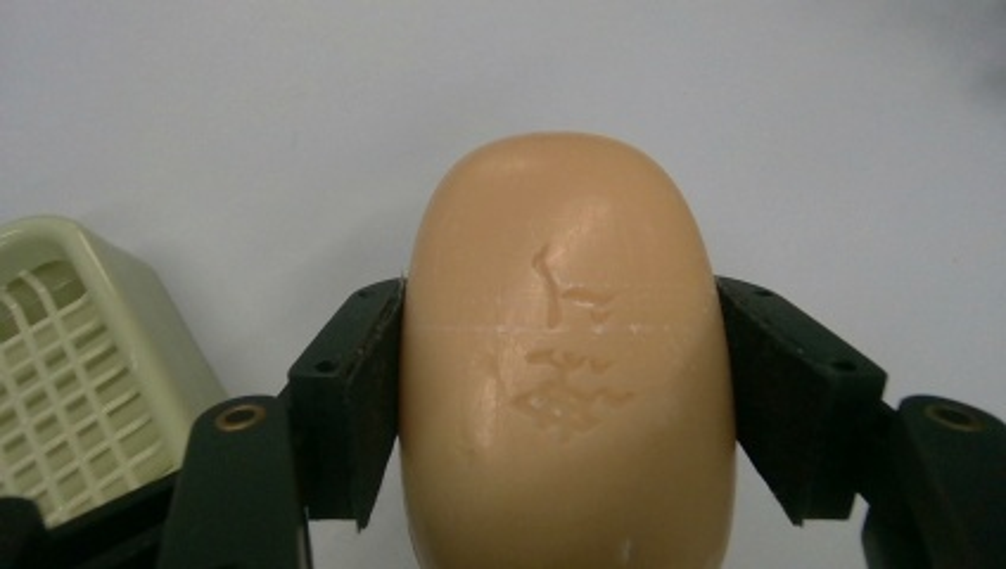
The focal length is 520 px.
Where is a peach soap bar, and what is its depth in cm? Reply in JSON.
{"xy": [568, 404], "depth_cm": 6.8}
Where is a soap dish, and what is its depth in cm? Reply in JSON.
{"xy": [110, 385], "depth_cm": 15.1}
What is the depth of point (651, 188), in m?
0.084
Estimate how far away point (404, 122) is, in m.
0.212
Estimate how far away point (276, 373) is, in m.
0.169
